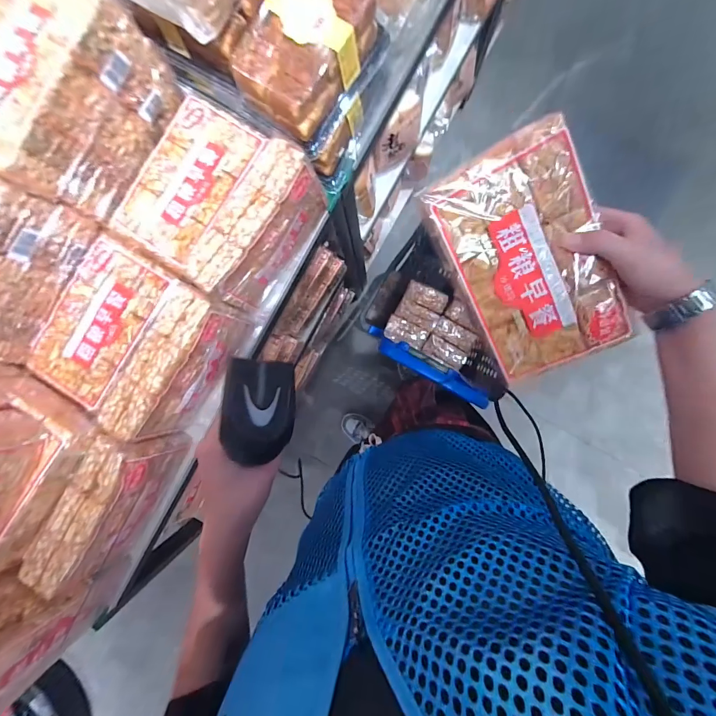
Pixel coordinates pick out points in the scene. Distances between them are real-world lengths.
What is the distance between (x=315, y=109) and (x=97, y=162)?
0.999ft

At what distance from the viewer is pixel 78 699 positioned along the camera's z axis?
4.417 feet

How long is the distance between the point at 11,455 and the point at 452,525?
49.3cm

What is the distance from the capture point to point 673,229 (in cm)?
150.0

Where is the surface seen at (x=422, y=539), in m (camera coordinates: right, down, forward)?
(0.049, 0.137, 0.261)

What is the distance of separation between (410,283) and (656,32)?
143.5 cm

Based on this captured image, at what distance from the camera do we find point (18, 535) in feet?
1.474

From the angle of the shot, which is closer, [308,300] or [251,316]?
[251,316]

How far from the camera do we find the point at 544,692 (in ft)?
0.481

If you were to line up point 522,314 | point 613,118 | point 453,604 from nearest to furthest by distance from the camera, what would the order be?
point 453,604 → point 522,314 → point 613,118

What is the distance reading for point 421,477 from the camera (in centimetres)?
35.0

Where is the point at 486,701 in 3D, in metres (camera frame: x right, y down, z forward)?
(0.058, 0.154, 0.155)

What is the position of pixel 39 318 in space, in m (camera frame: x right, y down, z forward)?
(-0.453, -0.057, 0.492)

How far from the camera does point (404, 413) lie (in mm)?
648

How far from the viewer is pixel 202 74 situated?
59.0 centimetres

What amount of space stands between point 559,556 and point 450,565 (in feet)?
0.216

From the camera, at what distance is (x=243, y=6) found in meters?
0.466

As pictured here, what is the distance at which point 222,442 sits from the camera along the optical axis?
0.334m

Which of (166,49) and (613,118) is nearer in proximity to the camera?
(166,49)

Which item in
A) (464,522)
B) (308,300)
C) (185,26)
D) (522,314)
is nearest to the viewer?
(464,522)

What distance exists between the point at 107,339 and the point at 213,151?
31.0 cm

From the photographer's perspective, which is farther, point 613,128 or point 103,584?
point 613,128

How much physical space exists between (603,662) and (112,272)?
25.04 inches
